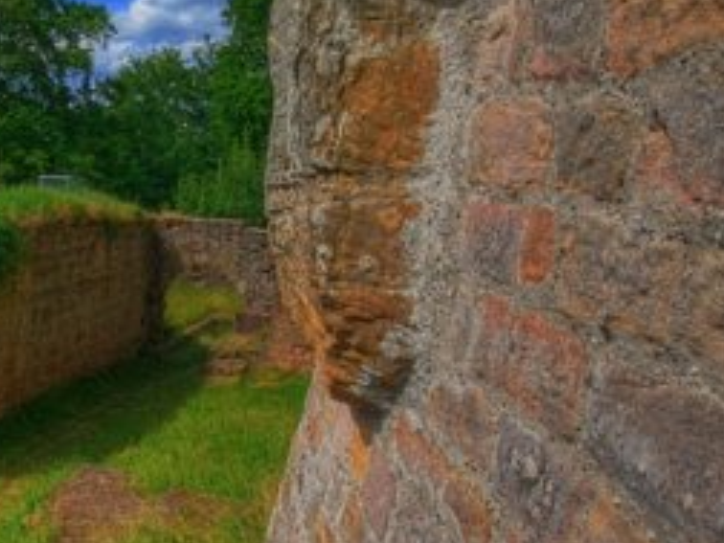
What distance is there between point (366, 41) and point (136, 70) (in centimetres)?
4829

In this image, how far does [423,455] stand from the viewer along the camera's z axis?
7.17ft

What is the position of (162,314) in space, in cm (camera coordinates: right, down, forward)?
(-416, 90, 1853)

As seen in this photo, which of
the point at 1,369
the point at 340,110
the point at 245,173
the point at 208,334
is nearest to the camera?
the point at 340,110

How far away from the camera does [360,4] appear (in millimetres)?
2258

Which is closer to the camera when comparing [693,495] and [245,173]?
[693,495]

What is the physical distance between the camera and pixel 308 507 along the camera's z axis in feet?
10.3

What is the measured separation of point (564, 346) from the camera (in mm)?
1663

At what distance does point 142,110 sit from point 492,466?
149 feet

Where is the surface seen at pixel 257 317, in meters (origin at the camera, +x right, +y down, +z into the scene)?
(-2.33, 1.00, 19.72)

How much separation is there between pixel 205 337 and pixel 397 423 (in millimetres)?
17081

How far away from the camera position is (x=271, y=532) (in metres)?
3.81

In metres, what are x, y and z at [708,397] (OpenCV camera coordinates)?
(0.42, 0.16, 1.31)

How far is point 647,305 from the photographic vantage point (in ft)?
4.73

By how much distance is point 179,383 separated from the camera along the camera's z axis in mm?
15483

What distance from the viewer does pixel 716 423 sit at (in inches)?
50.6

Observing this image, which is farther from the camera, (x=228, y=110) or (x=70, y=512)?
(x=228, y=110)

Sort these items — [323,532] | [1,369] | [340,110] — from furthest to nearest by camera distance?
[1,369], [323,532], [340,110]

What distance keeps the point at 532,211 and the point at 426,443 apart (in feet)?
2.13

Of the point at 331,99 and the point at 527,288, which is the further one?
the point at 331,99

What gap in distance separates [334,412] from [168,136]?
1750 inches

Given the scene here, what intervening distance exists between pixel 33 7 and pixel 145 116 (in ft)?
53.7

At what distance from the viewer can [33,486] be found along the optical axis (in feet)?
32.2
